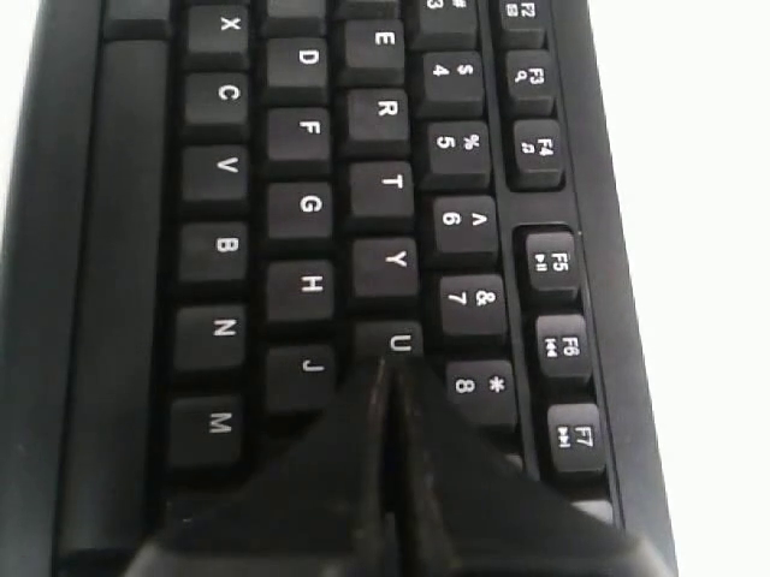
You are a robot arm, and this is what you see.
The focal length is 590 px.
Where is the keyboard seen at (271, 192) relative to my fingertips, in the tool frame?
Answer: 0.027 meters to the left, then 0.042 meters up, then 0.032 meters forward
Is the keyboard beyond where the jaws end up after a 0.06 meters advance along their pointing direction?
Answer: no
